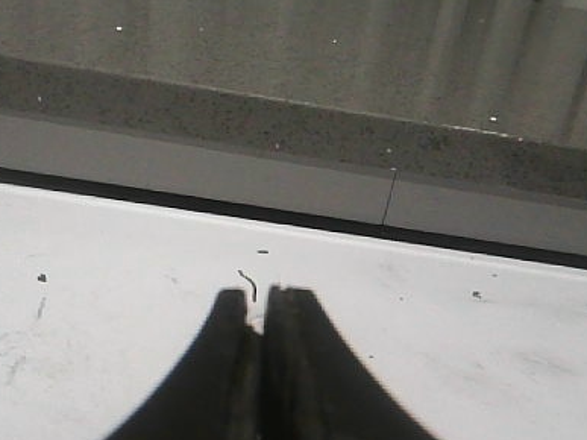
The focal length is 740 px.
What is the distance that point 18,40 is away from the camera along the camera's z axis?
1.717 ft

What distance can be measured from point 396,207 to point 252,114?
0.130m

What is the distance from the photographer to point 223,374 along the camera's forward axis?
93mm

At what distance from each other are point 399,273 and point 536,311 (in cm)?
9.1

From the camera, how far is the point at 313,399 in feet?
0.283

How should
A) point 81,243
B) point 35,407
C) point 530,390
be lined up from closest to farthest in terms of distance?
point 35,407, point 530,390, point 81,243

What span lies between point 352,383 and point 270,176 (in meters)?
0.454

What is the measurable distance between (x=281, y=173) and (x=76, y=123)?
15.0 centimetres

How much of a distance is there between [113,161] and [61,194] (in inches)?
1.72

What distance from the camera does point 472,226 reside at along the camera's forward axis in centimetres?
56.3

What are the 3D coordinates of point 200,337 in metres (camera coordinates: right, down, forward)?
(-0.013, 0.017, 0.106)

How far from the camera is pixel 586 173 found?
1.751 ft

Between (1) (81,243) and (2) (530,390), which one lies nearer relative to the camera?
(2) (530,390)

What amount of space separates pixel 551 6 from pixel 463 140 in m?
0.700

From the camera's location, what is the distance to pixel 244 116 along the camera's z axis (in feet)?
1.684

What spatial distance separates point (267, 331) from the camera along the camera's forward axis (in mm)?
119

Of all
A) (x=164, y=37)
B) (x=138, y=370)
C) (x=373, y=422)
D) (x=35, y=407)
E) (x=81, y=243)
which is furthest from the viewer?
(x=164, y=37)

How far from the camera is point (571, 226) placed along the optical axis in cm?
56.1

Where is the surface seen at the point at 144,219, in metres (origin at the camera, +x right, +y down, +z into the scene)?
(-0.104, -0.001, 0.519)

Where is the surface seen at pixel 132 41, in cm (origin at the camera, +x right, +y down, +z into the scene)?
(-12.6, -14.0, 57.3)

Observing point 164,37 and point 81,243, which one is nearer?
point 81,243

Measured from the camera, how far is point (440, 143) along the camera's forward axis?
0.522 m
